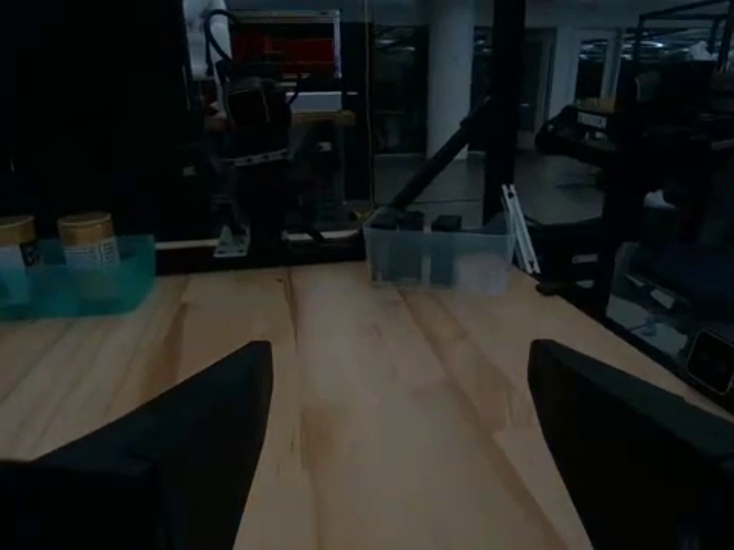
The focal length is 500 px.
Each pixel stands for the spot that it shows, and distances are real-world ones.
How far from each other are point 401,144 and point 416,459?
13.765 feet

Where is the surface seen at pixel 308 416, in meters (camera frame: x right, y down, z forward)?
(-0.046, 0.110, 0.385)

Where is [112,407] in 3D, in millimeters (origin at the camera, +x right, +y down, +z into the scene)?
(-206, 107, 395)

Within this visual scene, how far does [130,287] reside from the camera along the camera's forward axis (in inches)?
23.59

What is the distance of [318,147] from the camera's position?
2.059 feet

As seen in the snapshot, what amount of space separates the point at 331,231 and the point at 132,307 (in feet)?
1.049

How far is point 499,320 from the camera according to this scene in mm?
540

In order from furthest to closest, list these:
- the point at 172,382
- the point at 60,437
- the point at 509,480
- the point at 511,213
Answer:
the point at 511,213 > the point at 172,382 > the point at 60,437 > the point at 509,480

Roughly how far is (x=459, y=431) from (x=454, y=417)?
0.015 metres

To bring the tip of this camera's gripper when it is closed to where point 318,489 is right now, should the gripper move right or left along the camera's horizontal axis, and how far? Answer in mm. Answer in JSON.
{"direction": "left", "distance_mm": 40}

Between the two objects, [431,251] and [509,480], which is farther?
[431,251]

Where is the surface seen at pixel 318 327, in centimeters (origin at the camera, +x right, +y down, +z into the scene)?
(-5.1, 5.6, 52.4)

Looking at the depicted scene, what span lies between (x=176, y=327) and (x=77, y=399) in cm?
13.6

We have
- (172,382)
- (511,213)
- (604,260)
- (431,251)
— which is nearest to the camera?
(172,382)

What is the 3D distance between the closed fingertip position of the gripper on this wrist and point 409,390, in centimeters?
31.8

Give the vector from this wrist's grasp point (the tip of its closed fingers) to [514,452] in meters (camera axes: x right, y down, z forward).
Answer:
(0.094, 0.105, 0.236)

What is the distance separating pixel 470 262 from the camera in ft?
2.119

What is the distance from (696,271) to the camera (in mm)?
1352

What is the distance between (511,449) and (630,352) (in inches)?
7.89

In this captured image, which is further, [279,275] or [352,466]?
[279,275]

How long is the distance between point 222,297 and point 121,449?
559mm

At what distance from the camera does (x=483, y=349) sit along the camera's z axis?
1.574 ft

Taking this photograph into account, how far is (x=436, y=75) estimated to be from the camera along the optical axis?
4135mm

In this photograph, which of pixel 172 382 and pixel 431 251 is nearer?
pixel 172 382

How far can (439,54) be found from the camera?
4078 mm

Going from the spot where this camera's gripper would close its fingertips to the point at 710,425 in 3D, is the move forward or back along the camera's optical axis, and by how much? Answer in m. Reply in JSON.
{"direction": "back", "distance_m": 0.042}

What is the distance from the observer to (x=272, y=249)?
0.737m
